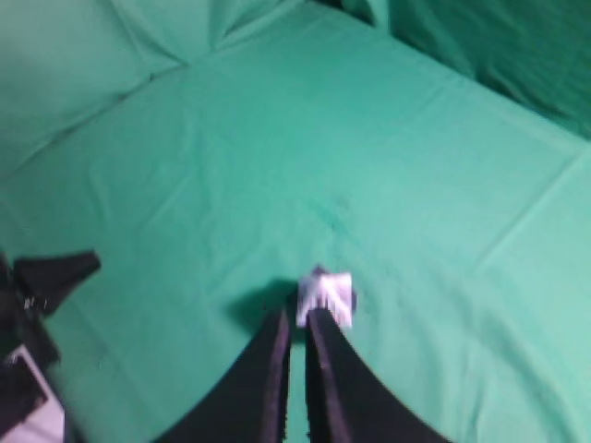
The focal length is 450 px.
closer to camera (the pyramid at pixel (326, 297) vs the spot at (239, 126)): The pyramid at pixel (326, 297)
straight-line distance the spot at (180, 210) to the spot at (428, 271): 0.313 m
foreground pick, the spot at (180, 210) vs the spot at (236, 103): The spot at (180, 210)
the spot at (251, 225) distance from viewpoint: 0.563 m
